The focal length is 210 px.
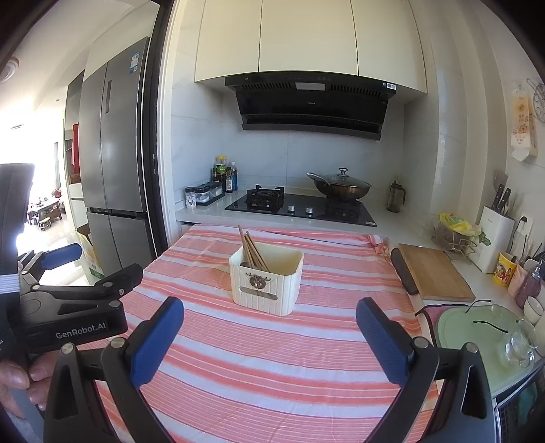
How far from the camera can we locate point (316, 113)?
41.39 inches

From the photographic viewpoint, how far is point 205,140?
1178 mm

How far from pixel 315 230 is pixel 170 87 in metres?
0.97

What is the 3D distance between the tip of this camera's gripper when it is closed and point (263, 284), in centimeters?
33.7

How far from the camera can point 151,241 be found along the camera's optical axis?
1.06 meters

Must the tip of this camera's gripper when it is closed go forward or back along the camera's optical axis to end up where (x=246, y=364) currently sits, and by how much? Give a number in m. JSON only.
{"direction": "forward", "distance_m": 0.228}

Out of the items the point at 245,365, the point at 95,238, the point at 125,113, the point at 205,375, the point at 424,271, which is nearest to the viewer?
the point at 205,375

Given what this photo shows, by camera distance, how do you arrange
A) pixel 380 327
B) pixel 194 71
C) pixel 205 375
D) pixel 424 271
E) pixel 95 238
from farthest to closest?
1. pixel 95 238
2. pixel 194 71
3. pixel 424 271
4. pixel 205 375
5. pixel 380 327

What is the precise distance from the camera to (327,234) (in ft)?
2.72

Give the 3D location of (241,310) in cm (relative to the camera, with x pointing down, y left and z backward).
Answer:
(18.8, 6.8, -49.8)

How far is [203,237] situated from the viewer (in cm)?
87.3

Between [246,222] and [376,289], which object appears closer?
[376,289]

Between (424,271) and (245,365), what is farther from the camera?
(424,271)

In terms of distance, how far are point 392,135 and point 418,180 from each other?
0.41 meters

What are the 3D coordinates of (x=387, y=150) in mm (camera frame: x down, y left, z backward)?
(-566, -782, -1141)

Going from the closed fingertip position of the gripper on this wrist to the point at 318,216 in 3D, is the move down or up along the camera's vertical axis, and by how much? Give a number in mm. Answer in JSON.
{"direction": "up", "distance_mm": 127}

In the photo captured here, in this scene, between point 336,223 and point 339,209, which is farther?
point 339,209

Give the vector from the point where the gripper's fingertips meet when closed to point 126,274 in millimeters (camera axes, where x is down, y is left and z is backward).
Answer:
(-7, 110, -3)

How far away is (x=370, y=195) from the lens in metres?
1.29

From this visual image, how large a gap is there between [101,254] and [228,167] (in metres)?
1.28

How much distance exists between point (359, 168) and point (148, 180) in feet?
4.15

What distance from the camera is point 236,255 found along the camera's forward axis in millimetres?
526

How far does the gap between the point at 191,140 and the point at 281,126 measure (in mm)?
553

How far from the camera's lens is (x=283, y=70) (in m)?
0.79

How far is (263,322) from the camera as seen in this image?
0.47 metres

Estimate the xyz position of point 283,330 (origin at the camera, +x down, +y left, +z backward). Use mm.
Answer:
(216, -35, -445)

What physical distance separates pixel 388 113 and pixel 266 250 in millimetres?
1251
